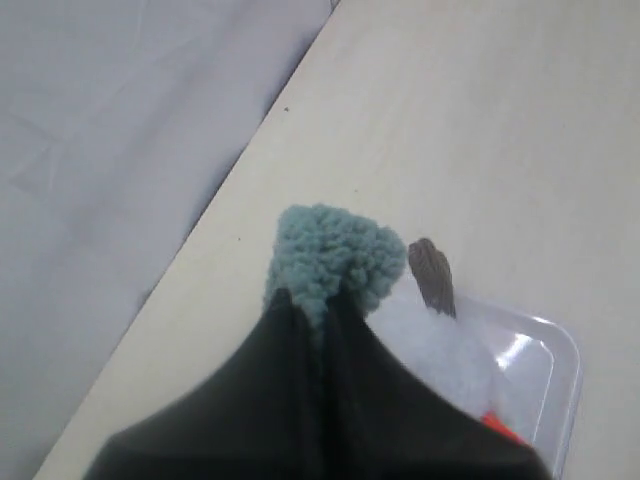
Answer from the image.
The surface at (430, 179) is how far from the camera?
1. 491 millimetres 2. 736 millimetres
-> 1
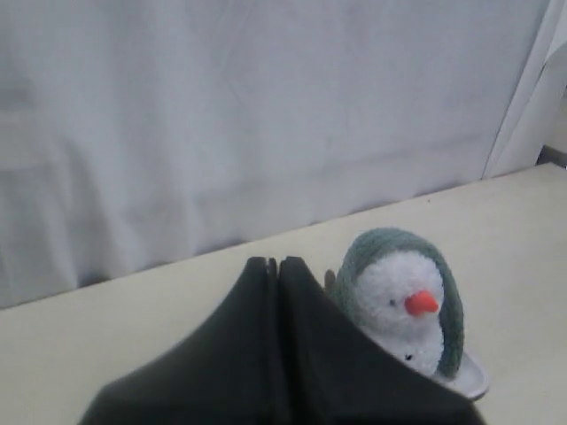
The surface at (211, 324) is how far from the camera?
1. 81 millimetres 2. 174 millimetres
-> 1
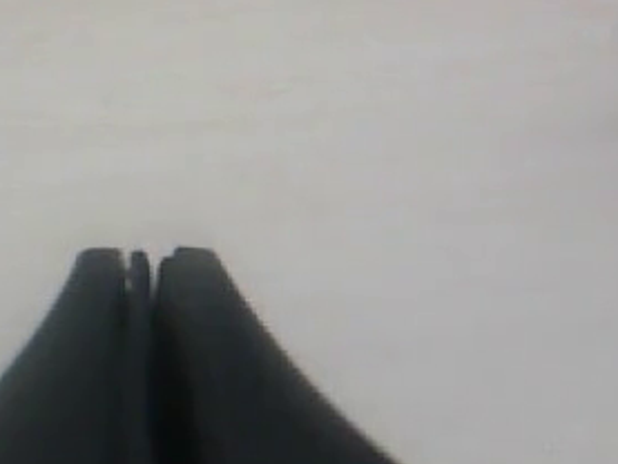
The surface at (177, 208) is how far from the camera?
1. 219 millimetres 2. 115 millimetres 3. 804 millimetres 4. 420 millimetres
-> 4
